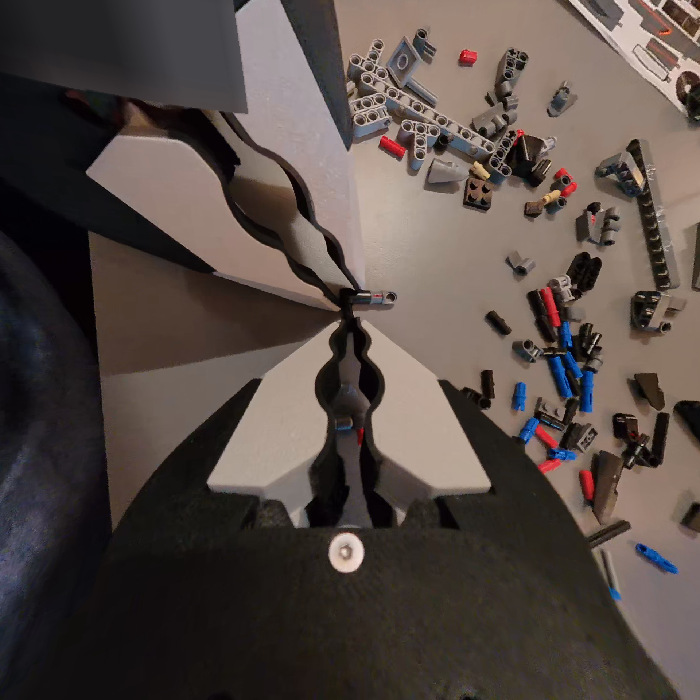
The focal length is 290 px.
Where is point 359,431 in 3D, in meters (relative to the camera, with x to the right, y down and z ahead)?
(0.005, 0.041, 0.146)

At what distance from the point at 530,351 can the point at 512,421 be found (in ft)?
0.133

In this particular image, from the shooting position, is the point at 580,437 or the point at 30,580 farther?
the point at 580,437

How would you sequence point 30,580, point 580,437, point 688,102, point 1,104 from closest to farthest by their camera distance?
point 1,104, point 30,580, point 580,437, point 688,102

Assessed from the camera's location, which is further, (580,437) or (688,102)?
(688,102)

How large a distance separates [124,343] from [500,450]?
16.0 centimetres

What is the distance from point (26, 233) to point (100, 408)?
0.100m

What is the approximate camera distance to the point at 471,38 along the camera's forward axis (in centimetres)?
18.9

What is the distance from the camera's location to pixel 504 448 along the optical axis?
2.86 inches

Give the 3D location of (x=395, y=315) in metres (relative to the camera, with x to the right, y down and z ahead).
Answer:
(0.025, -0.019, 0.162)

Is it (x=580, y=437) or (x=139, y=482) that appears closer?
(x=139, y=482)

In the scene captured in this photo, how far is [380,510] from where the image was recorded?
14.9 cm

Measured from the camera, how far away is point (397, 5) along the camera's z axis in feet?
0.597

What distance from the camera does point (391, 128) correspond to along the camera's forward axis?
0.173m

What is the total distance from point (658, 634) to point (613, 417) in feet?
0.397

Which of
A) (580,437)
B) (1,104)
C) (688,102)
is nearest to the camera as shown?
(1,104)

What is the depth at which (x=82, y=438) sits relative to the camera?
0.147 meters

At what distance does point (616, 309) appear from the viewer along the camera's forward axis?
0.609 ft

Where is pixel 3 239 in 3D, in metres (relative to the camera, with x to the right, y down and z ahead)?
(-0.181, -0.057, 0.153)

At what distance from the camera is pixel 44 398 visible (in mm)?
142

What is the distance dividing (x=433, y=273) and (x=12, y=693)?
27.0 cm

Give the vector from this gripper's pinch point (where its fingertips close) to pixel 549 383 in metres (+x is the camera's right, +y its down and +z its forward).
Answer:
(0.117, 0.034, 0.020)

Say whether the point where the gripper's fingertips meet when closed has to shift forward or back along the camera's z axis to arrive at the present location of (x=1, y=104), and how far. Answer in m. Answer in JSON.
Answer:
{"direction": "back", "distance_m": 0.089}

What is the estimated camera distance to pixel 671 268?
0.611ft

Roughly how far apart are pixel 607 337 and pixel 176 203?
0.235 m

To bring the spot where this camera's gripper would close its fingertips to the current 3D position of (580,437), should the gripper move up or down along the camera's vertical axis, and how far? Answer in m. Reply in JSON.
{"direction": "down", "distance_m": 0.064}

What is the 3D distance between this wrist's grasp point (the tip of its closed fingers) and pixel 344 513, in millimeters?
97
